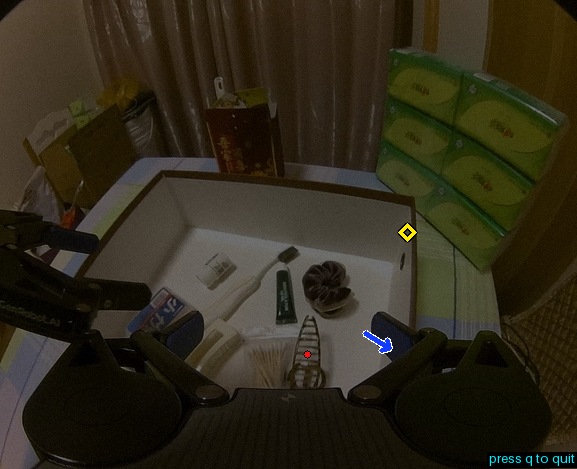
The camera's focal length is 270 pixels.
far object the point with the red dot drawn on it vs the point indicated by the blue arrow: point with the red dot drawn on it
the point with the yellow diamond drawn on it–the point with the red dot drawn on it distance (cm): 16.5
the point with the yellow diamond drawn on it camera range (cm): 26.6
